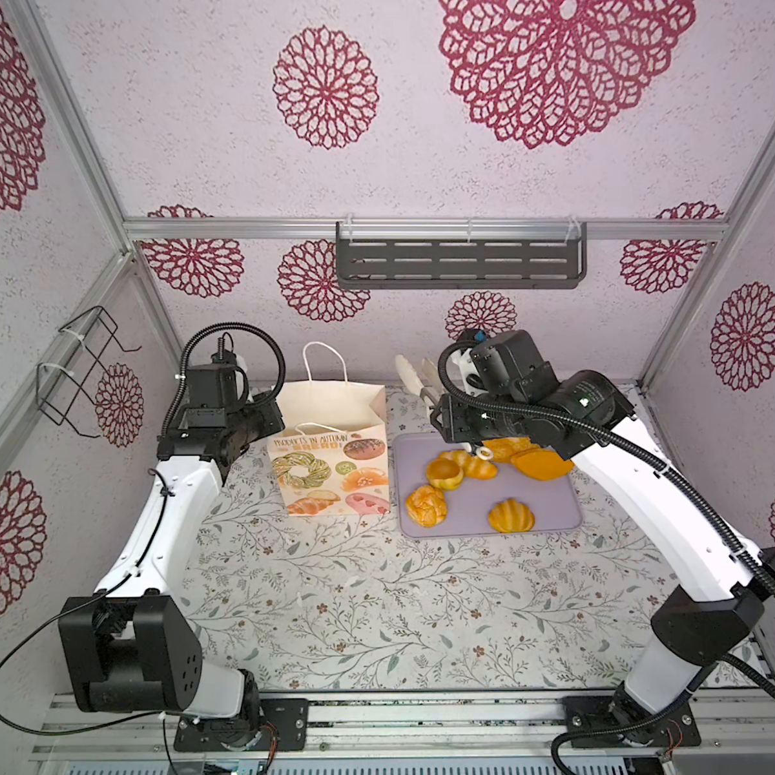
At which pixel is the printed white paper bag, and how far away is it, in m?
(329, 457), 0.865 m
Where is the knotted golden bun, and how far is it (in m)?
(427, 506), 0.967 m
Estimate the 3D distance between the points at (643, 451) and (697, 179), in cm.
74.1
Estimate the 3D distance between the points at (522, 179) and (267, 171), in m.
0.471
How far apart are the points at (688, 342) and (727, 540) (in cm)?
83.6
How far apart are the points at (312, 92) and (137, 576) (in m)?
0.774
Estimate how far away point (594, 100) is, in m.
0.796
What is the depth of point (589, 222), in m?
0.936
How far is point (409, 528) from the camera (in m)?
0.972
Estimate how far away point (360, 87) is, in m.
0.779
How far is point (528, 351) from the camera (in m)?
0.512
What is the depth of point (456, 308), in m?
1.125
